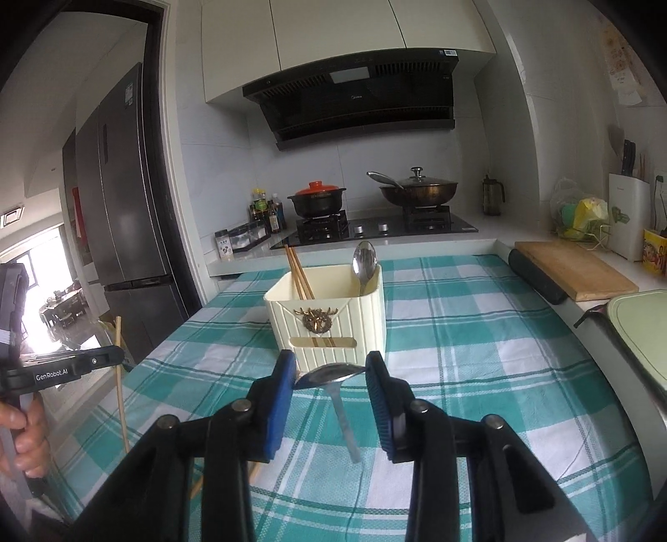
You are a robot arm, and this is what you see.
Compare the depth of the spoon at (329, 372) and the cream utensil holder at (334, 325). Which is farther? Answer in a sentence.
The cream utensil holder is deeper.
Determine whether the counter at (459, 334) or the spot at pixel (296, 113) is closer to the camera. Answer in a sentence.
I'd say the counter at (459, 334).
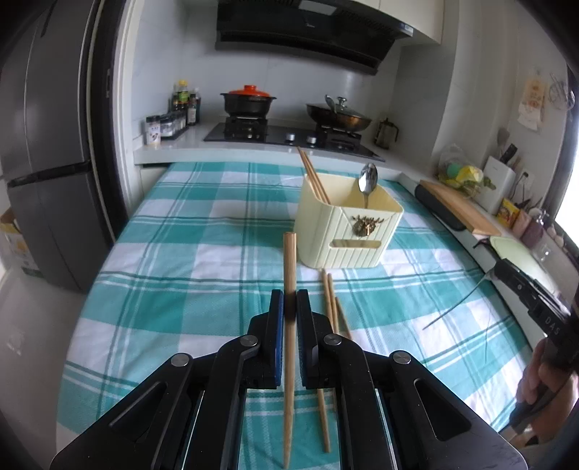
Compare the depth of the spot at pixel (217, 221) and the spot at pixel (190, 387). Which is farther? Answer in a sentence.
The spot at pixel (217, 221) is deeper.
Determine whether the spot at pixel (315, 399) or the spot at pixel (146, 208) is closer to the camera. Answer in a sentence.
I'd say the spot at pixel (315, 399).
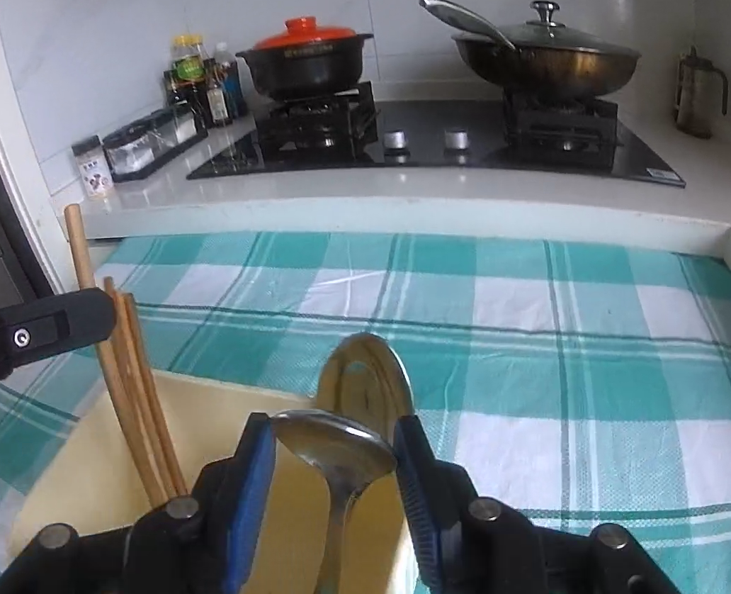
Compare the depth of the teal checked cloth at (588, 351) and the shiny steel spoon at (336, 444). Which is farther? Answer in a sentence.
The teal checked cloth is deeper.
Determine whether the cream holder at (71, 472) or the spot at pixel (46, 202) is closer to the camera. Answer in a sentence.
I'd say the cream holder at (71, 472).
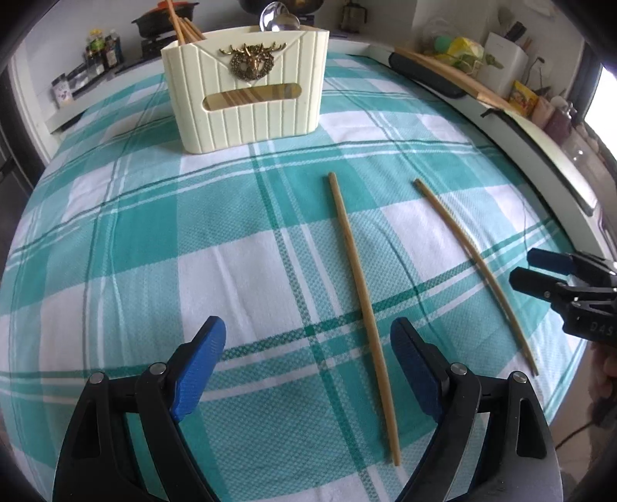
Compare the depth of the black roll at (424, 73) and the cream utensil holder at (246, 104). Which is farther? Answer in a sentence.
The black roll is deeper.
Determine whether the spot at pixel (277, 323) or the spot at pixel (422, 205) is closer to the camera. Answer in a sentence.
I'd say the spot at pixel (277, 323).
